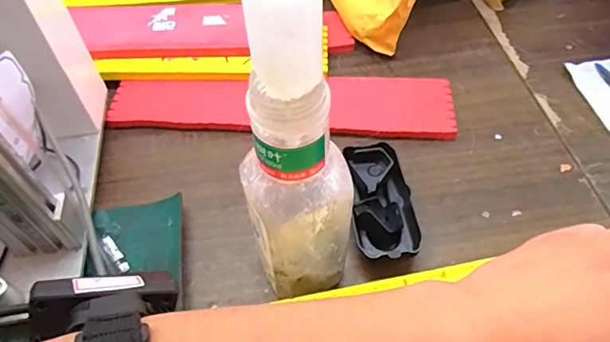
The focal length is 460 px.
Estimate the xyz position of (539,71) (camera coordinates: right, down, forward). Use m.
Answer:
(0.256, -0.109, 0.498)

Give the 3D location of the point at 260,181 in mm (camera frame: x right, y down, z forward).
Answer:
(-25, 6, 257)

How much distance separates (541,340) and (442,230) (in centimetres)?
17.6

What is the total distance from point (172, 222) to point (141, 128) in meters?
0.133

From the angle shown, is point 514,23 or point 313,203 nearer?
point 313,203

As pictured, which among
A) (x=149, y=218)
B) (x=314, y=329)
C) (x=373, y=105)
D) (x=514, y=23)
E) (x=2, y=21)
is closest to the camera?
(x=314, y=329)

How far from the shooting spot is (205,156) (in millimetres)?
446

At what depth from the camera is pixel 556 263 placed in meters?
0.246

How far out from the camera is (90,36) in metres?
0.487

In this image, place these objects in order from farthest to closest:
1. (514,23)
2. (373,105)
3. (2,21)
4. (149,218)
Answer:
(514,23)
(373,105)
(149,218)
(2,21)

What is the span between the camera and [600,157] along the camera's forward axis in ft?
1.404

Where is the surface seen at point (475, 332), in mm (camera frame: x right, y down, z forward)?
(81, 76, 215)

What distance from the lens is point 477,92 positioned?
48.3 centimetres

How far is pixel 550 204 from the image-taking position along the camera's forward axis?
0.402 metres

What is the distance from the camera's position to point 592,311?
220 mm

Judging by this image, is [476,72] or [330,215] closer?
[330,215]

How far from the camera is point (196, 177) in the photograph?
428 mm

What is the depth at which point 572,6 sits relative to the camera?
22.12 inches

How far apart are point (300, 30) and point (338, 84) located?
0.307 metres

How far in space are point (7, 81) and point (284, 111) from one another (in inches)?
9.66

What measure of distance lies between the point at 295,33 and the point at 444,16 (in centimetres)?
44.2

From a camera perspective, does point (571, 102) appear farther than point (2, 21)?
Yes

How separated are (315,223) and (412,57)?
1.058ft
